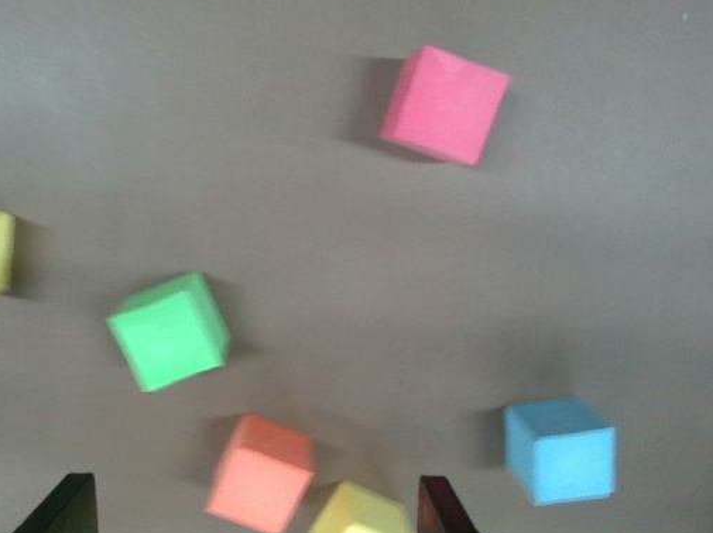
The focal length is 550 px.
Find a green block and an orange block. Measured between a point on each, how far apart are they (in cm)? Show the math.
Green block: at (168, 329), depth ~ 39.0 cm
Orange block: at (266, 468), depth ~ 42.3 cm
Offset in the image plane ~ 12.9 cm
Depth offset = 42.3 - 39.0 = 3.3 cm
Straight-line distance = sqrt(offset in the image plane**2 + depth offset**2) = sqrt(12.9**2 + 3.3**2) = 13.3 cm
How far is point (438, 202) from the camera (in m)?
0.427
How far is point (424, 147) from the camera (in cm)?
36.4
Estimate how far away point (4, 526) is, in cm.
50.2
